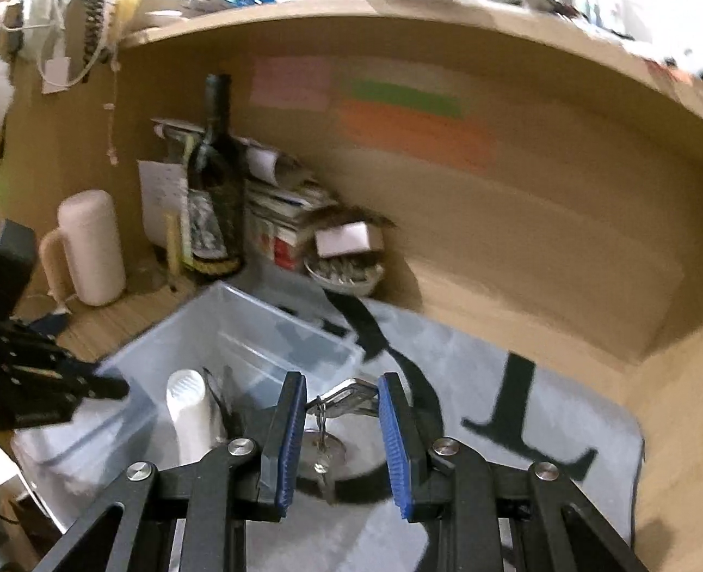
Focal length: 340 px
- viewer distance to the spot at pixel (194, 311): 11.8 in
- distance from camera to the spot at pixel (369, 431): 11.7 in
- distance from camera to the spot at pixel (135, 348): 9.4 in
